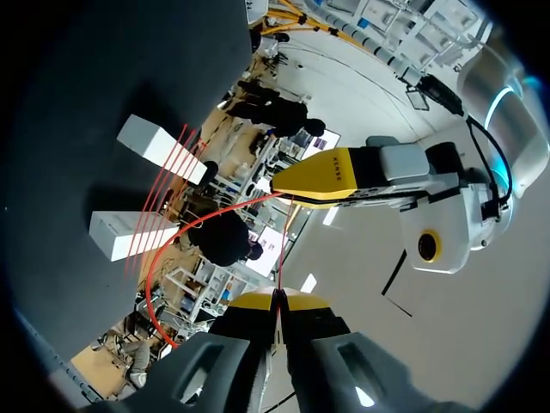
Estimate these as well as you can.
Measured from the camera, is the surface at x=290, y=316 farther than the surface at x=229, y=74? (yes/no)
no
Measured from the camera, is the surface at x=231, y=140 farther than the surface at x=302, y=232? (yes/no)
no
Measured from the camera, is the surface at x=260, y=136 farther than the surface at x=190, y=170? (yes/no)
yes
In this picture, how far from the camera is the surface at x=246, y=187 (metres)?
1.94 m
How much distance lies between the surface at x=246, y=187 and the surface at x=302, y=232, point to point (metres)?
4.72 m
Give an estimate of the distance between the surface at x=290, y=316 and the surface at x=260, y=136. Give it in metres.
4.23 m
